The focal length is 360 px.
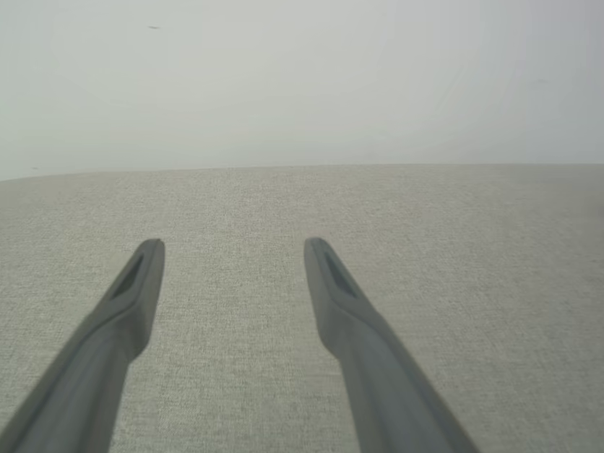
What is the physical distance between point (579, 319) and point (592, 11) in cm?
60.3

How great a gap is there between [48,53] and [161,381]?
590 mm

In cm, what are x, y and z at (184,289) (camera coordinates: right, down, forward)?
(-8.8, 4.7, 25.3)

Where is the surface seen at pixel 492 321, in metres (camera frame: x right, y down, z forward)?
(0.124, 0.063, 0.252)

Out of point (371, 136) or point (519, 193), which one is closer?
point (519, 193)

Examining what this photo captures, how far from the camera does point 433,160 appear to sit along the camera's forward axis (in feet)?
2.356

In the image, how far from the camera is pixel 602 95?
0.690 meters

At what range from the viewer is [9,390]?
17.9cm

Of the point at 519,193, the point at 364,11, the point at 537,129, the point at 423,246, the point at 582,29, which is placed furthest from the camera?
the point at 537,129

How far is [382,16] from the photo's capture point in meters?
0.566

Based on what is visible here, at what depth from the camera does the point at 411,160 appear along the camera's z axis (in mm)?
711

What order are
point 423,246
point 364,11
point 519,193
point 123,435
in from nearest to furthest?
point 123,435 → point 423,246 → point 519,193 → point 364,11

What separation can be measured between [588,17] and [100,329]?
821 millimetres

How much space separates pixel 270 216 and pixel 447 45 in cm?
46.8

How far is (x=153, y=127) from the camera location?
1.978 ft

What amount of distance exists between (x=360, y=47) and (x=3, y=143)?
660 mm

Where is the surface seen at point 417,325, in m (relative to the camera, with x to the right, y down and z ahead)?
(0.074, 0.065, 0.244)

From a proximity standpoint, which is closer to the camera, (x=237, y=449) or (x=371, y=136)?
(x=237, y=449)

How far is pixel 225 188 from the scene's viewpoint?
0.401 meters

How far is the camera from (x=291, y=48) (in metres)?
0.569

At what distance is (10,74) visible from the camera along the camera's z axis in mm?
515

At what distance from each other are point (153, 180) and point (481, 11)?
0.565 metres
